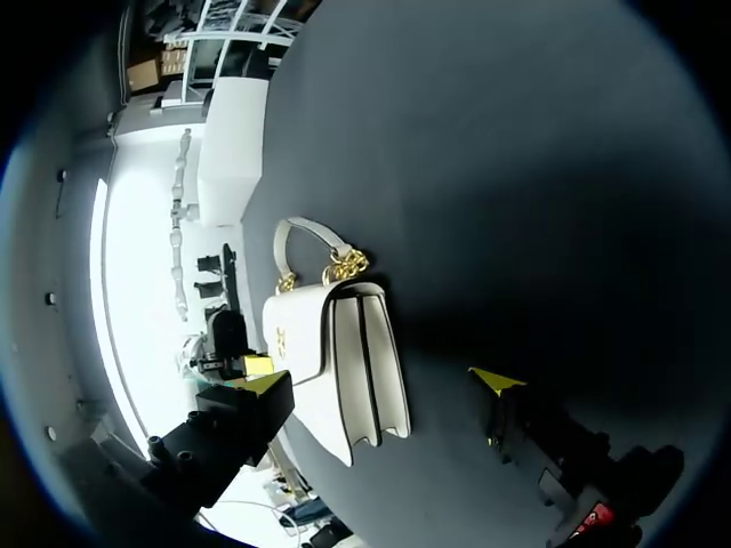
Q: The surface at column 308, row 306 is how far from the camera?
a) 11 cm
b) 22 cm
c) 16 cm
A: c
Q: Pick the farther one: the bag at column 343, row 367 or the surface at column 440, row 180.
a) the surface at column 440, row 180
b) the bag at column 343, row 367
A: b
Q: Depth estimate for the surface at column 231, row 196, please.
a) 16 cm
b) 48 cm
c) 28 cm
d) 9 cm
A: b
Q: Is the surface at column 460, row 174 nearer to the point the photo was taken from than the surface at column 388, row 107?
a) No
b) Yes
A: b
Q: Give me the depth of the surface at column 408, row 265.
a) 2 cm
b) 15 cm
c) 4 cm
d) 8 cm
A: b
